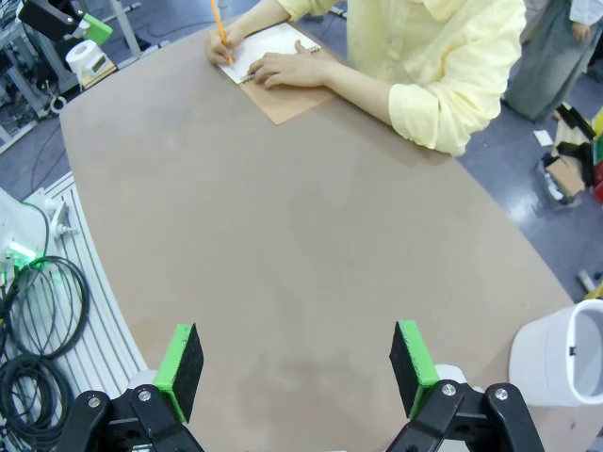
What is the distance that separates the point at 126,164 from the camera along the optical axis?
555mm

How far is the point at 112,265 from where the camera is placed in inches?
18.84

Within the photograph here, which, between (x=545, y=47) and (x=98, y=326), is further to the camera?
(x=545, y=47)

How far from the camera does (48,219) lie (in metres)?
0.647

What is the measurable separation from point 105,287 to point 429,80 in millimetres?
752

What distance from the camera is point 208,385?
1.351 feet

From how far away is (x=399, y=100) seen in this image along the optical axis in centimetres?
52.1

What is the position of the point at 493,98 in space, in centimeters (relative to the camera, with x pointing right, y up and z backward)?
(32.6, 23.4, -49.1)

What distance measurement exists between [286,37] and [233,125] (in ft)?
0.958

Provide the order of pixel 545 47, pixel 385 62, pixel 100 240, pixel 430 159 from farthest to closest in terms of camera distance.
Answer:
1. pixel 545 47
2. pixel 385 62
3. pixel 430 159
4. pixel 100 240

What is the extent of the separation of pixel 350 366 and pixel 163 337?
25.7 centimetres

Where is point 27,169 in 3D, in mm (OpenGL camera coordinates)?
(-1720, 415, -1630)

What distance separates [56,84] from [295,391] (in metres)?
2.375

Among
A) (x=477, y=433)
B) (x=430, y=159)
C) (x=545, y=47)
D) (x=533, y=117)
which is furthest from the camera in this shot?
(x=533, y=117)

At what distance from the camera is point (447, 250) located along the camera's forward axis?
48.9 cm

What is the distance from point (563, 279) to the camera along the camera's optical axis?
1.391 meters

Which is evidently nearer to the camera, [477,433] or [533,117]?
[477,433]

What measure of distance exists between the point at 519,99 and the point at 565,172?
584 mm

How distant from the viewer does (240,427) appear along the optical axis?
15.36 inches

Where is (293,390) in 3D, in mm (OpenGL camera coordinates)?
(-11, -200, -412)

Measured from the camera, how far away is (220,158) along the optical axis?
555mm

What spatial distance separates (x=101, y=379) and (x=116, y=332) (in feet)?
0.323

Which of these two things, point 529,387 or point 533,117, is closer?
point 529,387
